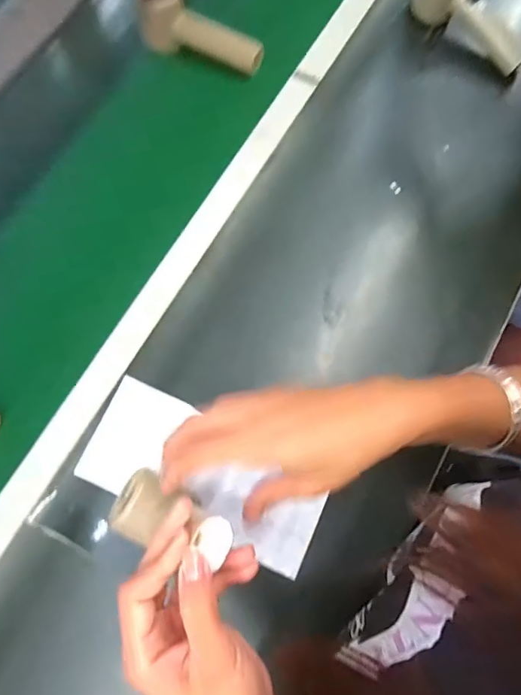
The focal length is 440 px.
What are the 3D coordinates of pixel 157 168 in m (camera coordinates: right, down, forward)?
(-0.114, -0.198, 0.502)

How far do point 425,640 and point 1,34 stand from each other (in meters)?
0.782

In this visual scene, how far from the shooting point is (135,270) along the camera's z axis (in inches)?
20.16

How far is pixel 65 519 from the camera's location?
0.399 m

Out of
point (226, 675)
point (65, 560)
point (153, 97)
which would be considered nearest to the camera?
point (226, 675)

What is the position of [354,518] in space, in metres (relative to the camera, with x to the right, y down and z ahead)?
(0.087, 0.158, 0.400)

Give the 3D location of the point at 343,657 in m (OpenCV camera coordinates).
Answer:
(0.049, 0.181, 0.251)

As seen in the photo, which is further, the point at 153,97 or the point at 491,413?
the point at 153,97

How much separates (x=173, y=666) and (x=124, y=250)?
0.408 m

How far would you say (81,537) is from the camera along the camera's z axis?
0.400 metres

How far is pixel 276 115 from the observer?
515 millimetres

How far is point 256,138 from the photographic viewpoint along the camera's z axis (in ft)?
1.662

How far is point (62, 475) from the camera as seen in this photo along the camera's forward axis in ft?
1.327

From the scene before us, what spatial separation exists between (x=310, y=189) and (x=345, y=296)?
126 millimetres

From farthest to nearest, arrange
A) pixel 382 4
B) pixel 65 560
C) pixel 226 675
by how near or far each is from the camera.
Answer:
pixel 382 4, pixel 65 560, pixel 226 675

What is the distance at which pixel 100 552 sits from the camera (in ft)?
1.328

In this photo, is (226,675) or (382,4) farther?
(382,4)

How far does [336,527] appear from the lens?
396mm

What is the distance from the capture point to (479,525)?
8.83 inches

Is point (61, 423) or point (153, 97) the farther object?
point (153, 97)

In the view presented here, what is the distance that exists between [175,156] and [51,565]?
1.423 ft

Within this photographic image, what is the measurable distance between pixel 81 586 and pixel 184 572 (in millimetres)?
224

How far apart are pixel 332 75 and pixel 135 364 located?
40.6cm
